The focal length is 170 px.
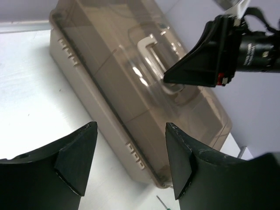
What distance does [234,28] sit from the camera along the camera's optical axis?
0.229 metres

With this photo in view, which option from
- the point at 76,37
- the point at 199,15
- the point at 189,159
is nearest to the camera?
the point at 189,159

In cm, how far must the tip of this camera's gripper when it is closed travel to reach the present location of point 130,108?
14.8

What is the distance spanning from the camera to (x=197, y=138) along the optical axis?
307mm

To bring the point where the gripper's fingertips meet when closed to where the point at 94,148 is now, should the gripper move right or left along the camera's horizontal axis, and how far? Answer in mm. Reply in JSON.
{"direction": "left", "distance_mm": 29}

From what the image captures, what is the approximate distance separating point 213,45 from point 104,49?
0.551 feet

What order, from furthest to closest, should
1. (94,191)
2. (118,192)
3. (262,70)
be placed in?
(118,192), (94,191), (262,70)

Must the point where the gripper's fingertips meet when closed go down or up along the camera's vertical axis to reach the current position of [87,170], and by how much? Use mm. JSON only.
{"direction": "down", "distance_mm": 28}

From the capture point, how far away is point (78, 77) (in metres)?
0.334

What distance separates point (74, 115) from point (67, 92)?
60 millimetres

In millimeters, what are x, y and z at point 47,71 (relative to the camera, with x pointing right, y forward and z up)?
(-211, 403, 84)

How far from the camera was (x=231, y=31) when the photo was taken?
23.1 centimetres

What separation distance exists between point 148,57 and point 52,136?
0.254m

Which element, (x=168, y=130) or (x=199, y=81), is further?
(x=199, y=81)

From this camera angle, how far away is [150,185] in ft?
1.490

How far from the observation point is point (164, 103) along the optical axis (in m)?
0.287

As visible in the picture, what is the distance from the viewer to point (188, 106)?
31.6 centimetres

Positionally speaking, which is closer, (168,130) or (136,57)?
(168,130)

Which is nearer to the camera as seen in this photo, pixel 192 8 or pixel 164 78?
pixel 164 78

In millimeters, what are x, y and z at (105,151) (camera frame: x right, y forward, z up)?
(-75, 415, -107)

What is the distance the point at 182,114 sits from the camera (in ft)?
0.991

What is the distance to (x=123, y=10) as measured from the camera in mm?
303

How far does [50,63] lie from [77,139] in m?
0.377

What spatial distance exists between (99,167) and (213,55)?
32.5 cm

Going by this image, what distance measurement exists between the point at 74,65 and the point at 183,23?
0.656 metres

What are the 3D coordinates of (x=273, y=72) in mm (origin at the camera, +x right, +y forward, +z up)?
(205, 254, 51)

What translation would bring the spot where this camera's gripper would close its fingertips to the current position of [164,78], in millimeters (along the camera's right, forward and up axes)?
(52, 142, 65)
